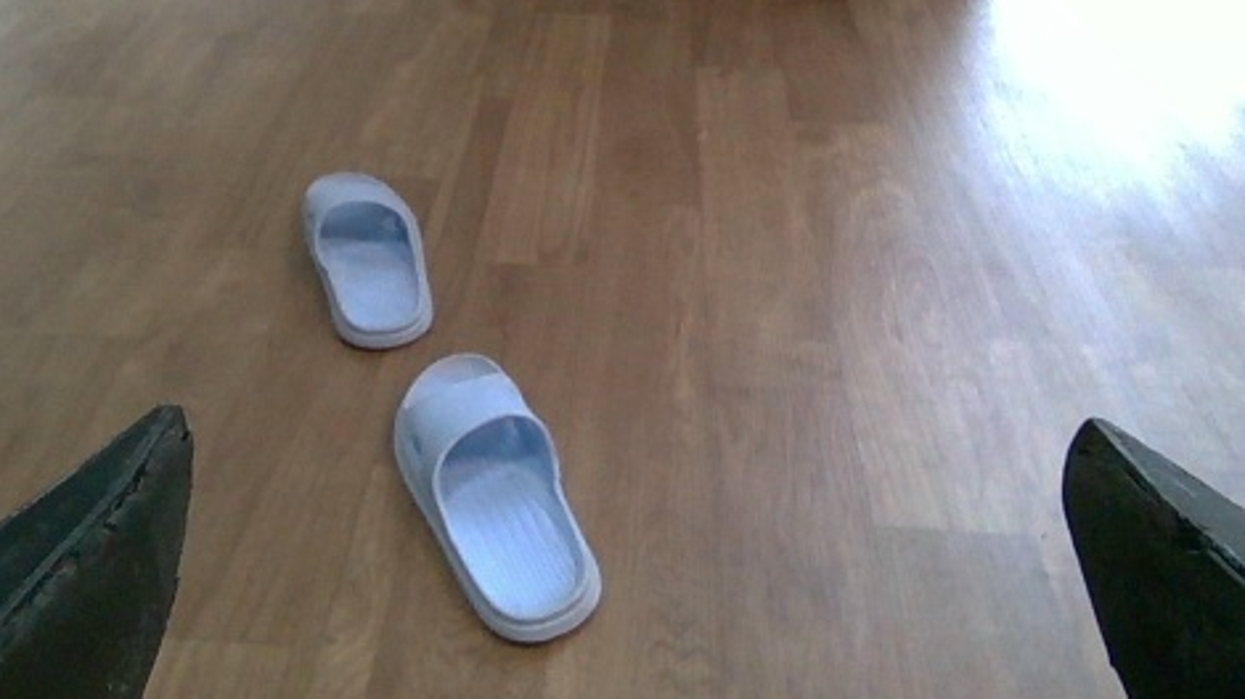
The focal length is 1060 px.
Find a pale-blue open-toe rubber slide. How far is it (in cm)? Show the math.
Position in the image: (475, 454)
Endpoints: (433, 531), (556, 469)
Size in the image = √((556 − 433)² + (531 − 469)²) = 138 px
Actual size ≈ 9.6 cm
Distance from the camera = focal length × actual size ÷ size in the image = 1060 × 9.6 ÷ 138 = 73.7 cm
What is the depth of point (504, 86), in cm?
133.5
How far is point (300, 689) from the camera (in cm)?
63.4
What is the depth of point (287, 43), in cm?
144.3
